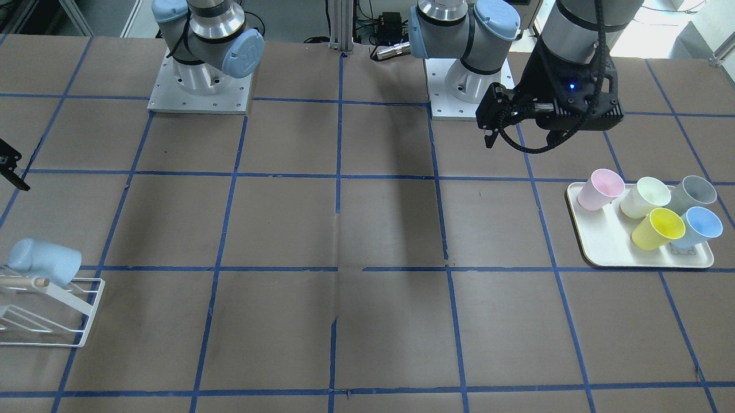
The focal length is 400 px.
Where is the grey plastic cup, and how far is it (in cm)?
(695, 190), 92.7 cm
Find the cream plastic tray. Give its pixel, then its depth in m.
(604, 234), 0.921 m
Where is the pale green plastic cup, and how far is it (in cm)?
(649, 193), 92.8 cm
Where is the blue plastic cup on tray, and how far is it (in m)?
(701, 225), 0.890 m
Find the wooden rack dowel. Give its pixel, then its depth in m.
(35, 282), 0.633 m
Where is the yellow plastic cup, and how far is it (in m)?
(663, 226), 0.887 m
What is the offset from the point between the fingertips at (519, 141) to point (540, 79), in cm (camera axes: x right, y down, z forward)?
-2.5, -4.9, -12.8
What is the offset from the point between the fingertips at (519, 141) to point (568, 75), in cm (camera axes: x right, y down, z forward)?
-0.5, -4.5, -15.3
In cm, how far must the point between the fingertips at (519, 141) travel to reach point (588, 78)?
17.1
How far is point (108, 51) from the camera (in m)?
1.152
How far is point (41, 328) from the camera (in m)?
0.742
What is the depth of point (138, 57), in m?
1.147
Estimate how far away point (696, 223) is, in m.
0.890
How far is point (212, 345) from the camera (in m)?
0.766
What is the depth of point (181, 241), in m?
0.868
